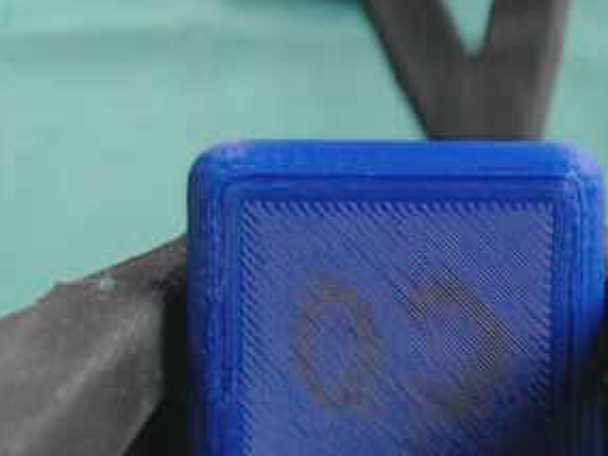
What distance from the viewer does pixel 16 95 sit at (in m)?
0.578

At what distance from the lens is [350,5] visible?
0.607 meters

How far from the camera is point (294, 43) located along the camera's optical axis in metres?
0.594

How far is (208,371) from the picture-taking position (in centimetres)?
13.8

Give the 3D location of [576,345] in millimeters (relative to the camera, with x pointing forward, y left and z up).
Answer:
(136, -27, -12)

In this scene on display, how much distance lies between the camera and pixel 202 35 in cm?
59.6

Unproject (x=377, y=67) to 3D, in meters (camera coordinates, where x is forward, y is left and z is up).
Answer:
(0.585, -0.032, 0.069)

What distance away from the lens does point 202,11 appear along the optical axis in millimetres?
605

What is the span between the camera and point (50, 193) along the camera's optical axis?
0.546 m

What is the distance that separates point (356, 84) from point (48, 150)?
131 mm

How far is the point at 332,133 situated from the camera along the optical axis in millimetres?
564

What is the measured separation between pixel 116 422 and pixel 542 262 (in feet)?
0.145

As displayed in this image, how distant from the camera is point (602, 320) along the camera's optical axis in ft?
0.463

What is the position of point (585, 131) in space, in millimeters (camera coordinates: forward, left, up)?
(564, -117, 40)
